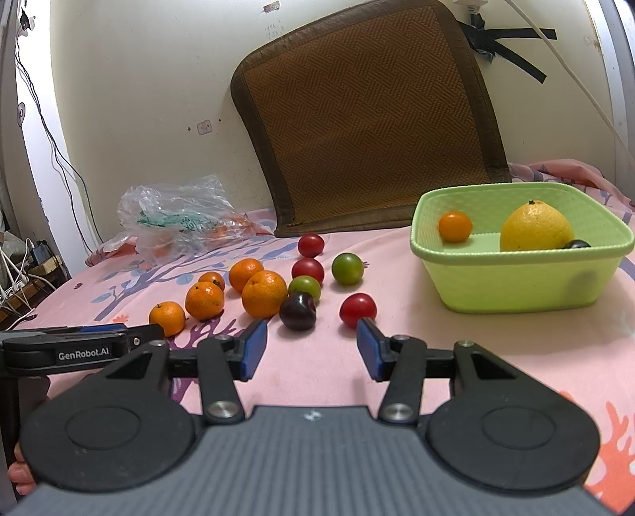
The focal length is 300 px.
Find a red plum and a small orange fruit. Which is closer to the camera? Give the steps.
Red plum: pixel (357, 310), depth ~ 19.8 cm
Small orange fruit: pixel (455, 226), depth ~ 26.8 cm
Depths: 19.8 < 26.8
Answer: red plum
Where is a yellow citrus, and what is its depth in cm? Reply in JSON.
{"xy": [536, 228], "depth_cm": 15.9}
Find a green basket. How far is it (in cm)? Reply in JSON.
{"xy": [516, 278], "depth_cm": 14.4}
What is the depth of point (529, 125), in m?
0.330
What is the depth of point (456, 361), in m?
0.077
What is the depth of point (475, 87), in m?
0.324
